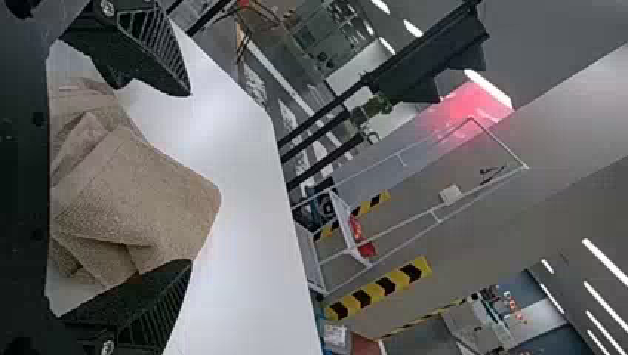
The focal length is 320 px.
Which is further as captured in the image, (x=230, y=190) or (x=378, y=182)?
(x=378, y=182)

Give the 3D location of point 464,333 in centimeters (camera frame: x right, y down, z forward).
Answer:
(276.1, 299.3, 605.3)

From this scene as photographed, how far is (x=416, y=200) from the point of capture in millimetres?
2320

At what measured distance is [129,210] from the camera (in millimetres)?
257

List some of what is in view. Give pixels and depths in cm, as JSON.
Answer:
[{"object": "towel", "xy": [139, 200], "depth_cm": 27.3}]

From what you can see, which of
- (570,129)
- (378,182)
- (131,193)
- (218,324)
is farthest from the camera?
(378,182)

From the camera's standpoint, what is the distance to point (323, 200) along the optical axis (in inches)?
112.70

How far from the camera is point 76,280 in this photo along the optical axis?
0.252m

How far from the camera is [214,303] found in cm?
36.2

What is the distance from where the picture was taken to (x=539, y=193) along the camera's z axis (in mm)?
1852

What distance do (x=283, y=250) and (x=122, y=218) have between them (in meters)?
0.340

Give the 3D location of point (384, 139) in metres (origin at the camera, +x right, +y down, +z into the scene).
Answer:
(0.584, -0.325, 2.869)

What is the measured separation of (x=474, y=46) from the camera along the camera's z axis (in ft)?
6.589

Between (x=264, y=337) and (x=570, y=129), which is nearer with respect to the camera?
(x=264, y=337)

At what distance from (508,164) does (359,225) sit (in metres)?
1.044

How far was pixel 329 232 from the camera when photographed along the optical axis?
2607mm

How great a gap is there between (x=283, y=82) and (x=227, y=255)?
18.659 feet

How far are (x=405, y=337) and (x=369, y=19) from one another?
7520 mm
